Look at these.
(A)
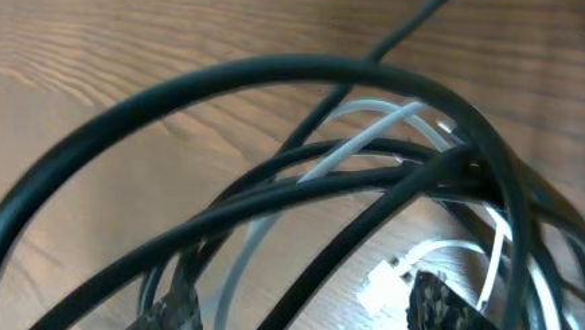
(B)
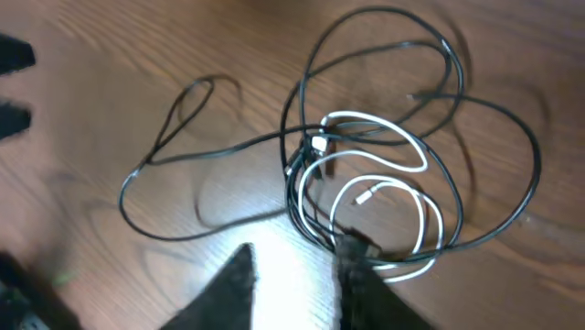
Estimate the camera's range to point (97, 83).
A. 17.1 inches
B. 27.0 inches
A

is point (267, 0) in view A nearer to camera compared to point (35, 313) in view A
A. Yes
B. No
A

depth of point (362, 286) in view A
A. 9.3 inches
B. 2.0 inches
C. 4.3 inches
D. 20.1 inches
A

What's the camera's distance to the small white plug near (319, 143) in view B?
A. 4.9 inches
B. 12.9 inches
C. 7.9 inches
B

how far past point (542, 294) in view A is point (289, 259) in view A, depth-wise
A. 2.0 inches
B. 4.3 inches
B

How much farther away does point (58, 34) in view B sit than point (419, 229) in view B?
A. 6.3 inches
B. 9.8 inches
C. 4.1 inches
A

